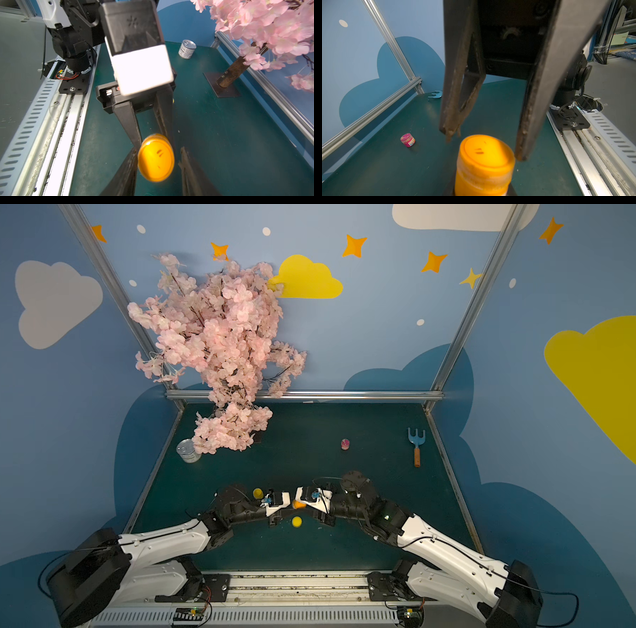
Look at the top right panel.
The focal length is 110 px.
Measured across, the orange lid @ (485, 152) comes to 3.2cm.
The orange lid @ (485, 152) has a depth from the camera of 6.5cm.
